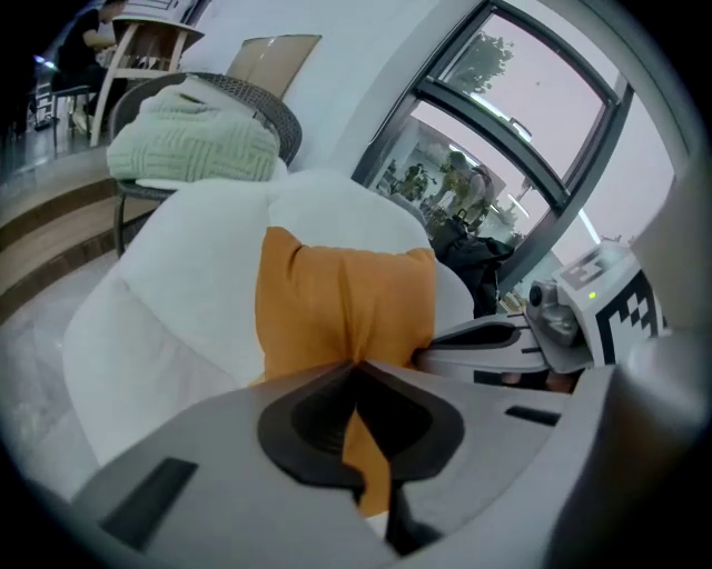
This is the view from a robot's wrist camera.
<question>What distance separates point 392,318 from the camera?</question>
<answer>Approx. 0.123 meters.</answer>
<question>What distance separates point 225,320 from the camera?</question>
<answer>Approx. 0.224 meters.</answer>
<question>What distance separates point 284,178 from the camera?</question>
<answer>Approx. 0.287 meters.</answer>
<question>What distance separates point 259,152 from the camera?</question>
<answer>Approx. 0.254 meters.</answer>
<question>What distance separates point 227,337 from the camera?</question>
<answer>Approx. 0.227 meters.</answer>
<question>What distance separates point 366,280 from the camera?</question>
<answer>Approx. 0.124 meters.</answer>
